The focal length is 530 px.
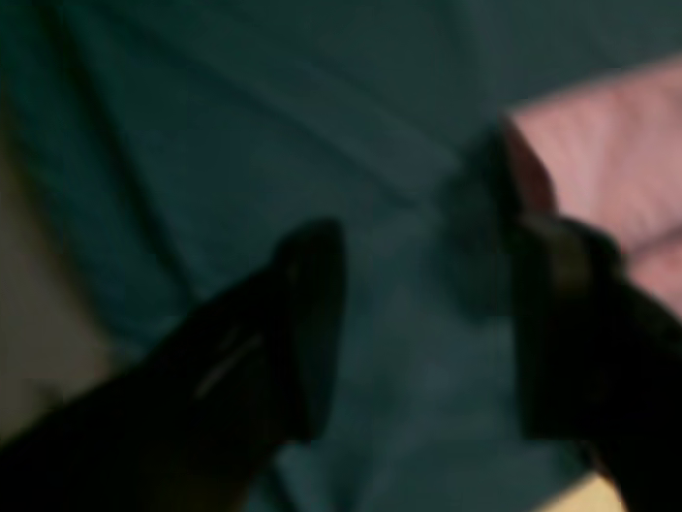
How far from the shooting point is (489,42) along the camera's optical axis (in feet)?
0.789

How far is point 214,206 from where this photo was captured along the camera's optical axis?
0.723 feet

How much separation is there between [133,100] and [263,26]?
5.6cm

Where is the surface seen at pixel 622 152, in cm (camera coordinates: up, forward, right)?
(5.4, 25.5, 14.5)

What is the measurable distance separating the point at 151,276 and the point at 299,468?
99 millimetres

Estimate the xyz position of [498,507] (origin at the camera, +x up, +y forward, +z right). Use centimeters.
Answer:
(-13.0, 25.2, 8.0)

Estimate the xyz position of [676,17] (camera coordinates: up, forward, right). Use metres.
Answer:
(0.127, 0.260, 0.177)

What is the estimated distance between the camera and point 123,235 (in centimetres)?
21.4

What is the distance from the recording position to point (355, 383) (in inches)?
9.18

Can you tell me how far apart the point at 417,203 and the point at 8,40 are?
0.155 metres

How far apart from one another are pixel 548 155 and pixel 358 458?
0.168m

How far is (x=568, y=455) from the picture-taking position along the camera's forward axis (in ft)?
0.853

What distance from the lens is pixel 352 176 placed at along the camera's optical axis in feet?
0.756

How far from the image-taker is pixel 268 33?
0.224 m

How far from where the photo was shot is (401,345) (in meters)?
0.237

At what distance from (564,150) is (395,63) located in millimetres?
91

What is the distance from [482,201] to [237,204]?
0.353 ft

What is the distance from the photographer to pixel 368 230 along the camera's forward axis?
23.2 cm
